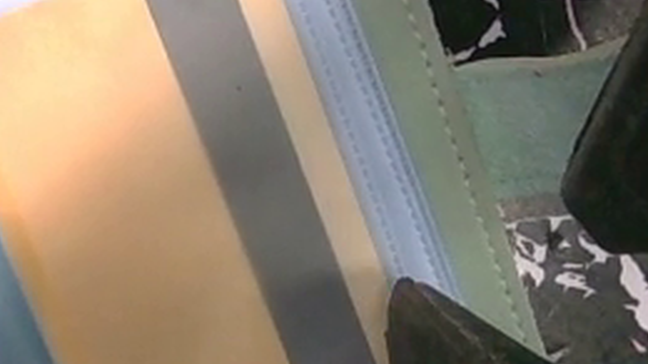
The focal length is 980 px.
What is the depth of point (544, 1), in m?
0.167
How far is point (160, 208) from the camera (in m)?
0.151
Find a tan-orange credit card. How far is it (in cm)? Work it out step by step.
Location: (138, 115)
Endpoints: (27, 297), (346, 167)
Span in the image = √((346 - 27)² + (297 - 167)²) = 344 px
True span ≈ 5.4 cm
Distance = focal length × true span / span in the image = 980 × 5.4 / 344 = 15.4 cm
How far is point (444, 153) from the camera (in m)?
0.151
